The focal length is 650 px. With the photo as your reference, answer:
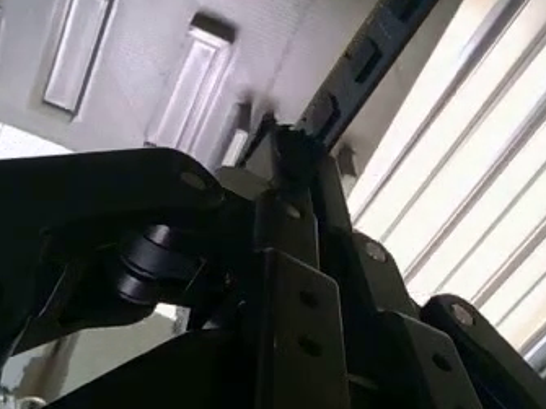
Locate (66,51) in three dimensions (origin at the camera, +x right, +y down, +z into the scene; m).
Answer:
(-0.079, -0.059, 0.245)

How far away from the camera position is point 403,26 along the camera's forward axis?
5.85 inches

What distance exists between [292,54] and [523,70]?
0.10m

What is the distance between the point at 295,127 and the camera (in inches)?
6.68

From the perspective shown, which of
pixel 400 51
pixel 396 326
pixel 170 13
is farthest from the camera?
pixel 170 13

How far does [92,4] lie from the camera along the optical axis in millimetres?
237

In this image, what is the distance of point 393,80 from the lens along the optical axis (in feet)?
0.83

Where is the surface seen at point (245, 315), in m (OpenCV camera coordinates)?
(-0.004, 0.016, 0.091)

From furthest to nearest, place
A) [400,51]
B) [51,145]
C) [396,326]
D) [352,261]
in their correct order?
1. [51,145]
2. [400,51]
3. [352,261]
4. [396,326]

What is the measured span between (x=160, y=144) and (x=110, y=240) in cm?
18.0

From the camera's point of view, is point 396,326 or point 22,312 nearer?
point 22,312

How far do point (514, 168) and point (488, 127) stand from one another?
0.02 meters

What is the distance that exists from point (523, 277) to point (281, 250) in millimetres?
237

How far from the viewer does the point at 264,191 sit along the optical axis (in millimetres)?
129

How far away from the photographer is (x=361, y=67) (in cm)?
15.5

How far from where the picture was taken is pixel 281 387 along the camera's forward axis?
72mm

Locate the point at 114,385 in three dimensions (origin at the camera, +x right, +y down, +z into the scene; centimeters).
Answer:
(-1.8, 2.0, 7.3)

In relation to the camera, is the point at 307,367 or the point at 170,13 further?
the point at 170,13

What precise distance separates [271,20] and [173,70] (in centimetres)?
4.3

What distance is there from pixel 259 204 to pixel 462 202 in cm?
19.1

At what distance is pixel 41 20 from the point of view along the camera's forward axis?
24.3 cm

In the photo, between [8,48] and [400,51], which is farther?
[8,48]

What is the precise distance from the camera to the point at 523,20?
0.818 feet
